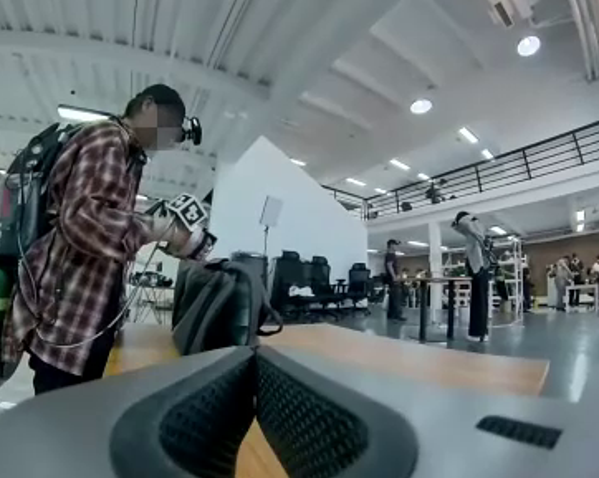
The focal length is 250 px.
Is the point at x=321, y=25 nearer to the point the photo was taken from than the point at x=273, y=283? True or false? True.
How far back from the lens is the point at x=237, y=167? Estimated at 3.73 m.
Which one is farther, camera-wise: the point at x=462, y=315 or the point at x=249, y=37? Looks like the point at x=462, y=315.
